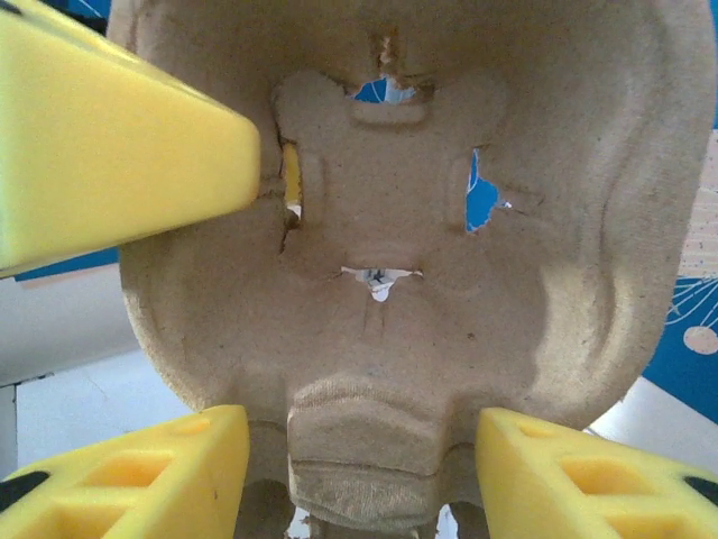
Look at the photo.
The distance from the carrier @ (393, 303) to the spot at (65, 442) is 619 millimeters.
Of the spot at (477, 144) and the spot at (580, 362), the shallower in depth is the spot at (580, 362).
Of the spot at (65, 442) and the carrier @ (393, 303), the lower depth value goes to the carrier @ (393, 303).
